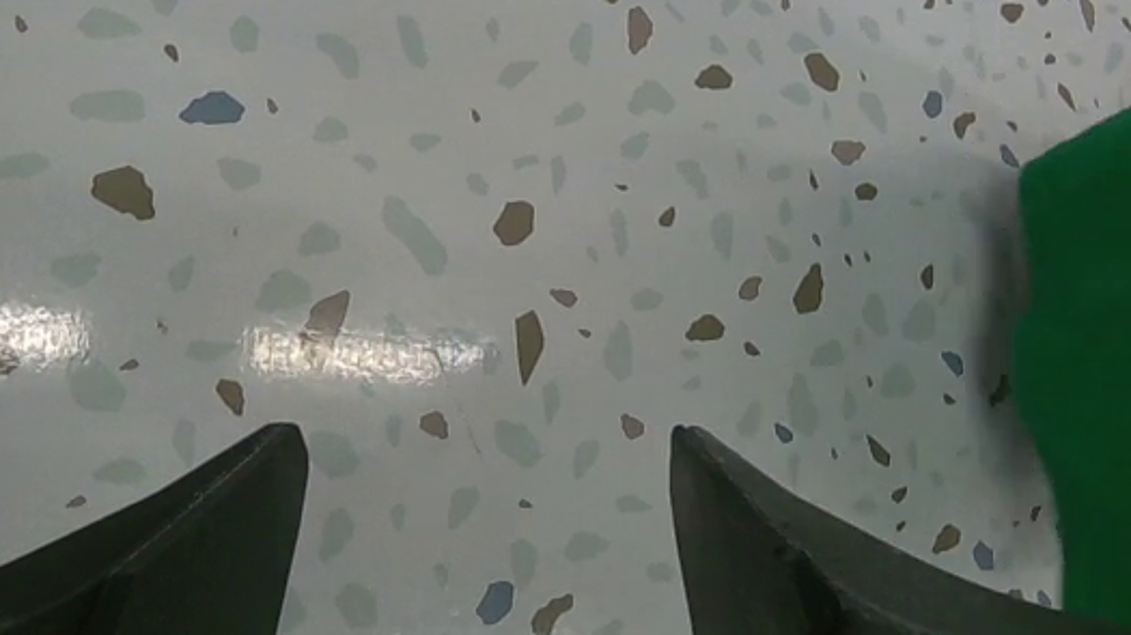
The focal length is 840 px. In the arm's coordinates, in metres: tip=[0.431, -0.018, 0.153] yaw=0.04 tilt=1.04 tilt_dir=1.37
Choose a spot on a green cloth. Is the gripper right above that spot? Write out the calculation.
Green cloth: at (1112, 201)
Where the gripper would land: (336, 438)
Error right in the picture: about 0.303 m
Error up in the picture: about 0.098 m
Picture right, in the arm's axes = (cos(yaw), sin(yaw)) = (cos(0.04), sin(0.04)) = (0.999, 0.040)
Picture up, in the arm's axes = (-sin(yaw), cos(yaw)) = (-0.040, 0.999)
Move = error right * picture right + error up * picture up = 0.303 * (0.999, 0.040) + 0.098 * (-0.040, 0.999) = (0.299, 0.110) m
New position = tip + move = (0.431, -0.018) + (0.299, 0.110) = (0.730, 0.092) m
Distance to move = sqrt(0.299^2 + 0.110^2) = 0.319 m
Lined up (within 0.02 m)? 0.319 >= 0.02, so no
